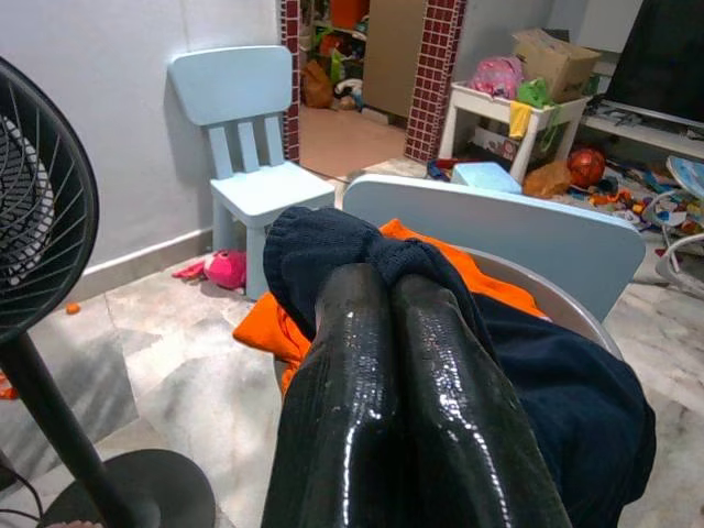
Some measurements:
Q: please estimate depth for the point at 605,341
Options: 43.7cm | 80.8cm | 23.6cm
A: 43.7cm
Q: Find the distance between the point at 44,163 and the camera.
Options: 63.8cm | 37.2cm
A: 37.2cm
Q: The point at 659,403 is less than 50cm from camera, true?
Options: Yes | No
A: No
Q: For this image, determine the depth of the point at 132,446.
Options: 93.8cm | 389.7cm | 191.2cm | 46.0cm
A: 93.8cm
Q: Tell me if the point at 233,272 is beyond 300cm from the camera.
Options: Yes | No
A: No
